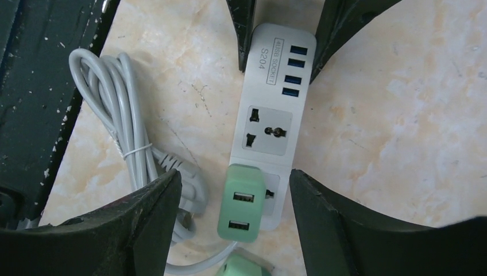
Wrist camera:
> depth from camera for the green plug @ [244, 192]
In centimetres, please. Just the number.
15
